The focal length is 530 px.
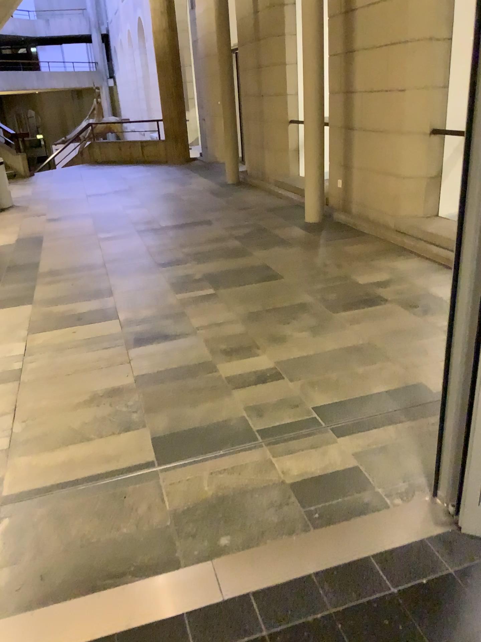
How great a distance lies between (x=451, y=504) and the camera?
183 cm

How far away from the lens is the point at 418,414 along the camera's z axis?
2416mm

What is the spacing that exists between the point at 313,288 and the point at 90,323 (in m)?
1.64

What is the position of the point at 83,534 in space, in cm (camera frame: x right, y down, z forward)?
(-55, 77, 187)

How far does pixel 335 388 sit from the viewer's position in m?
2.66

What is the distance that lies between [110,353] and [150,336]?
30 cm

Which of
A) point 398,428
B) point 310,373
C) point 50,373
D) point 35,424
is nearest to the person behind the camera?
point 398,428

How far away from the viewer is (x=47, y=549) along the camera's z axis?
1811 mm

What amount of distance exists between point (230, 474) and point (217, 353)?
1.07 m

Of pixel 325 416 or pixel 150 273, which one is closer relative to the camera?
pixel 325 416

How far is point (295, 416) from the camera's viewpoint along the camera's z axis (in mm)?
2465

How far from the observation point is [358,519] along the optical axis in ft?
6.04

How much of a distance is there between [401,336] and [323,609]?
1877 millimetres

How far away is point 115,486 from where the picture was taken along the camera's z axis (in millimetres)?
2094

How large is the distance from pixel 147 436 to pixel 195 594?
2.89 feet

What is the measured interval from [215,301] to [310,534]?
2.29 meters

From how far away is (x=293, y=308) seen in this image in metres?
3.67

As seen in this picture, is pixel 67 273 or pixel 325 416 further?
pixel 67 273

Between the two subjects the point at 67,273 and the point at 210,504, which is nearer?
the point at 210,504

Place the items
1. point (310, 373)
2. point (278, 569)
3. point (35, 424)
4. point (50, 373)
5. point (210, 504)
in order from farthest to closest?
1. point (50, 373)
2. point (310, 373)
3. point (35, 424)
4. point (210, 504)
5. point (278, 569)

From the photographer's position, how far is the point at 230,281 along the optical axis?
14.0 feet

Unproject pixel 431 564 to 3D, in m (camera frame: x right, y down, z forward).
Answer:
(0.59, 0.77, 1.65)

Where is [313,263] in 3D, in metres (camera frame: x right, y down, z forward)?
(0.63, -0.43, 4.58)
